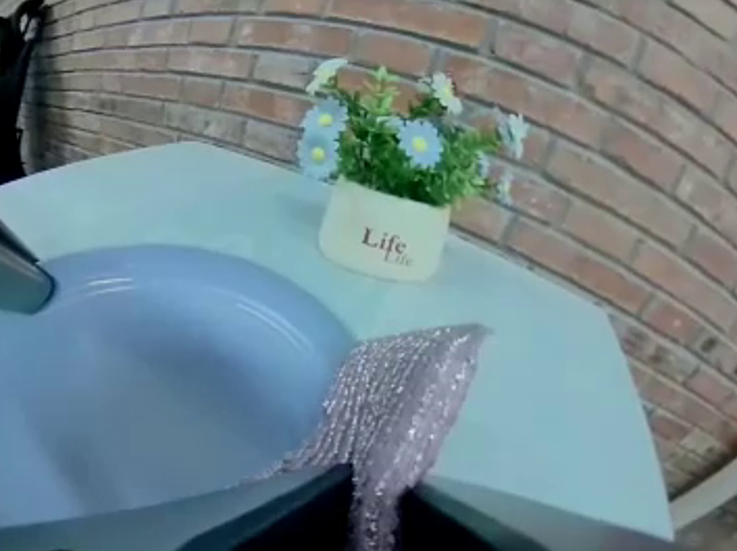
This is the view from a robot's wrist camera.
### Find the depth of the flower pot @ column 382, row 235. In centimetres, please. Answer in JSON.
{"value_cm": 26}

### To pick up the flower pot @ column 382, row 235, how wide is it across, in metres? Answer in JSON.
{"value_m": 0.07}

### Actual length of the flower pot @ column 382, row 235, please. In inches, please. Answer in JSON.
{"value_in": 4}

